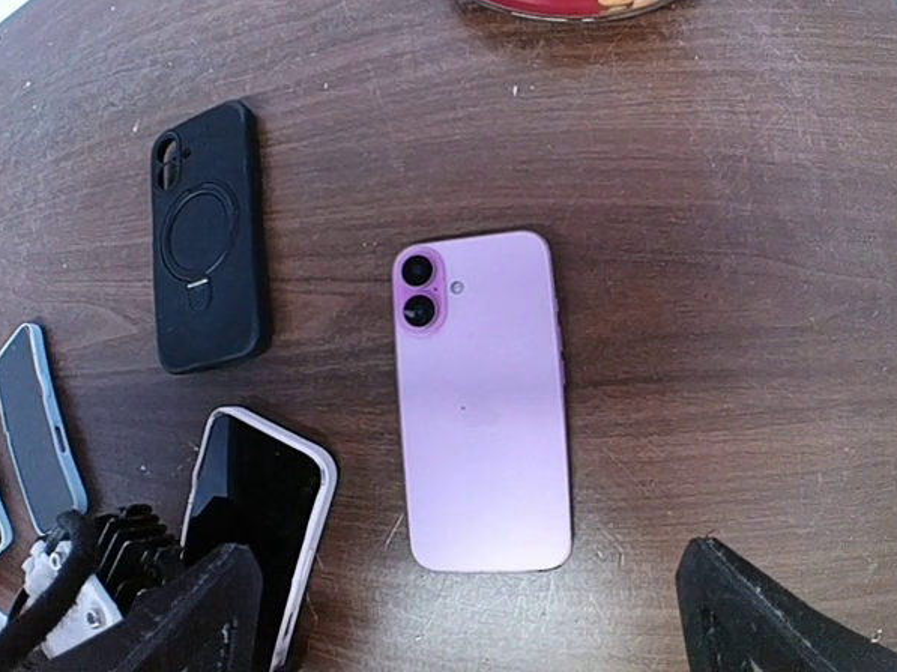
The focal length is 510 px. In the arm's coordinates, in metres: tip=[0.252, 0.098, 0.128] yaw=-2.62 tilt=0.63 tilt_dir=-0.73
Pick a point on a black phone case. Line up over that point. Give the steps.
Black phone case: pixel (211, 302)
Where the gripper would land: (531, 487)
Error right in the picture ≈ -0.158 m
Error up in the picture ≈ 0.086 m
Picture right, in the arm's axes = (cos(yaw), sin(yaw)) = (cos(-2.62), sin(-2.62)) = (-0.867, -0.498)
Picture up, in the arm's axes = (-sin(yaw), cos(yaw)) = (0.498, -0.867)
Move = error right * picture right + error up * picture up = -0.158 * (-0.867, -0.498) + 0.086 * (0.498, -0.867) = (0.180, 0.004) m
Target = tip + move = (0.252, 0.098) + (0.180, 0.004) = (0.432, 0.102) m
Distance to move = sqrt(0.180^2 + 0.004^2) = 0.180 m
Lined up to begin with (within 0.02 m)? 0.180 >= 0.02, so no
